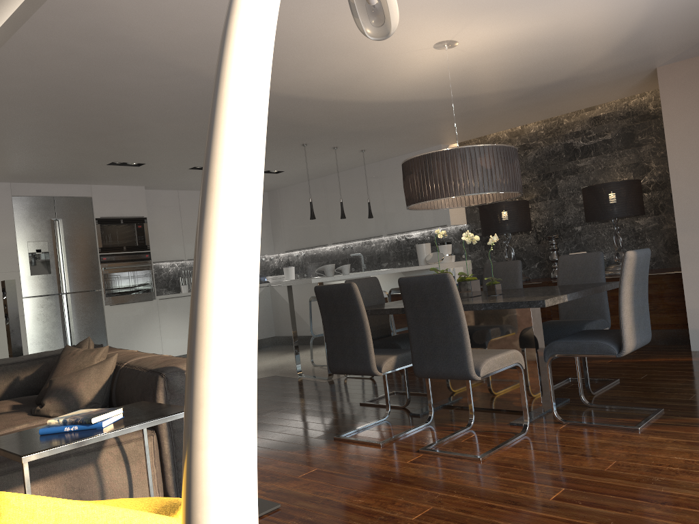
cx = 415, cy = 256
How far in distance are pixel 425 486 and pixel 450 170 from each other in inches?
73.4

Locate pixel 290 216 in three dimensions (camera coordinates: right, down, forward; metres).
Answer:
(-2.00, -0.63, 9.63)

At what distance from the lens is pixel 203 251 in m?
0.41

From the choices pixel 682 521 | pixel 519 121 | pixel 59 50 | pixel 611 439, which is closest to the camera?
pixel 682 521

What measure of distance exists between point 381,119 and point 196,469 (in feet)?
19.1

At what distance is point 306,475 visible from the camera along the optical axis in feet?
10.2

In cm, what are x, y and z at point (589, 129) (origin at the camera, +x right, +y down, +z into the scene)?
(194, -142, 670)

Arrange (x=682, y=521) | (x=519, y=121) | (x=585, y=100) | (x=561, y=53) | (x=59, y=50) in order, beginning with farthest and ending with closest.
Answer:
(x=519, y=121) > (x=585, y=100) > (x=561, y=53) > (x=59, y=50) > (x=682, y=521)

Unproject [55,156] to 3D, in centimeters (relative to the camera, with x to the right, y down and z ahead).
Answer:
(-357, -99, 596)

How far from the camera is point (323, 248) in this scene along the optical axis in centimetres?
965

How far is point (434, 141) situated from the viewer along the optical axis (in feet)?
24.2

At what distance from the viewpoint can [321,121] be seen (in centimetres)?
580

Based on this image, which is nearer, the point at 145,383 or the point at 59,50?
the point at 145,383

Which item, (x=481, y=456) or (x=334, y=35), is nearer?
(x=481, y=456)

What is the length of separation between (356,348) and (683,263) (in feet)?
10.5

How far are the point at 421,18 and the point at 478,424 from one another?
8.21 ft

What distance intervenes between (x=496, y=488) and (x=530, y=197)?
500cm

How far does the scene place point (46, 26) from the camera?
3.18 meters

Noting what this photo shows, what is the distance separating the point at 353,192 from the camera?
8665mm

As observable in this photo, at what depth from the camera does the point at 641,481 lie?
8.35ft

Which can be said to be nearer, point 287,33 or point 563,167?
point 287,33

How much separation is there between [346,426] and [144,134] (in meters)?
3.38

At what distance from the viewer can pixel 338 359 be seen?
3.67 m
